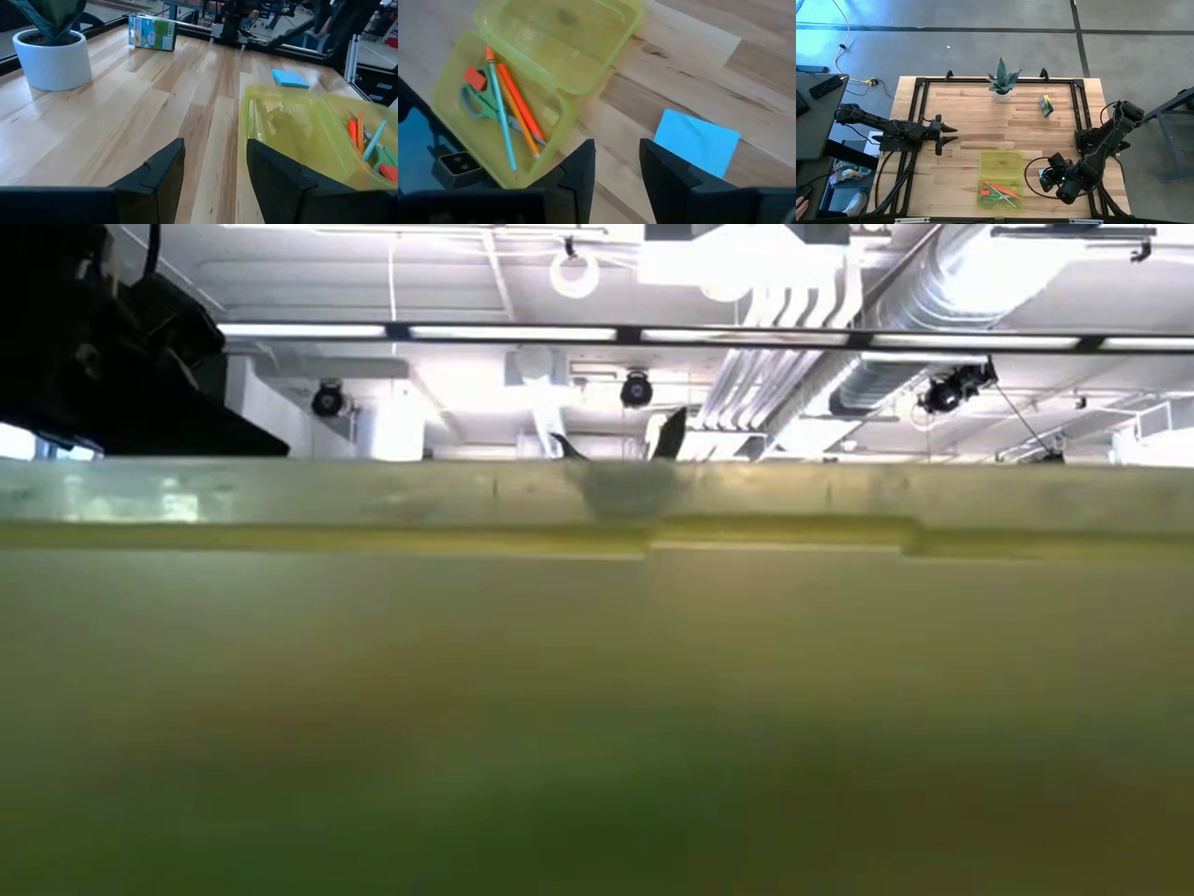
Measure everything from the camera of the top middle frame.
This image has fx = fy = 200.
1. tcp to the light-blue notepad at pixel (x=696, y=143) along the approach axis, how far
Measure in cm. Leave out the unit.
9.3
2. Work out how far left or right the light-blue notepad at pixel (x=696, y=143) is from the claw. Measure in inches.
right by 3.5
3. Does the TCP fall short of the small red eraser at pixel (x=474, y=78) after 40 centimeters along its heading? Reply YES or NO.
NO.
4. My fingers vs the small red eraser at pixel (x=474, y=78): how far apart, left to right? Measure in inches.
left by 8.2
